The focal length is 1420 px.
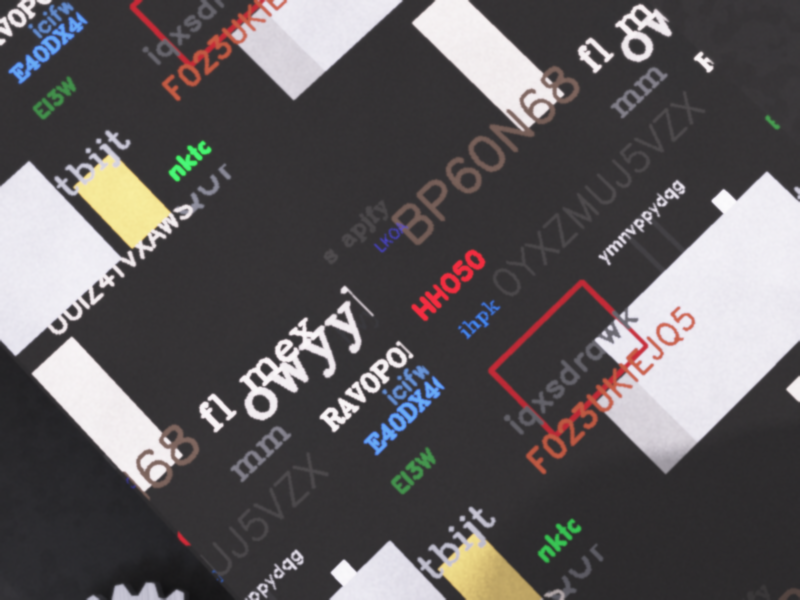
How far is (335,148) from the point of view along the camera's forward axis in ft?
1.061

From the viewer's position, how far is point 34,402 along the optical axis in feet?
1.128

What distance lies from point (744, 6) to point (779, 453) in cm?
11.8

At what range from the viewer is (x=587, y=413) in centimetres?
31.2

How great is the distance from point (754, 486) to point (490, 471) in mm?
57

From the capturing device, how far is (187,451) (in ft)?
1.022

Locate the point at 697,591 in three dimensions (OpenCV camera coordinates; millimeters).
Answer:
(64, 62, 305)

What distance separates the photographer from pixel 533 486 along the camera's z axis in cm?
31.0

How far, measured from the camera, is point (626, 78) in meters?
0.326

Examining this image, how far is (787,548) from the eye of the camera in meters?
0.307

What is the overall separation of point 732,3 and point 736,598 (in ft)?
0.491

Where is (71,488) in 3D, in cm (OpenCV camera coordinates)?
(-7.8, 4.5, 34.0)

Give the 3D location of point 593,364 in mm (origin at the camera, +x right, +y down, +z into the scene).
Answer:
(43, 14, 314)

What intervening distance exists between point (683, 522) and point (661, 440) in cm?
1.8

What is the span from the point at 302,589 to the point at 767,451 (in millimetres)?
105

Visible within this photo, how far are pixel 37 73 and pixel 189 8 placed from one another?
0.124ft

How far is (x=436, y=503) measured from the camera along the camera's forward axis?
30.9cm

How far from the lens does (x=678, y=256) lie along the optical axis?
318 millimetres
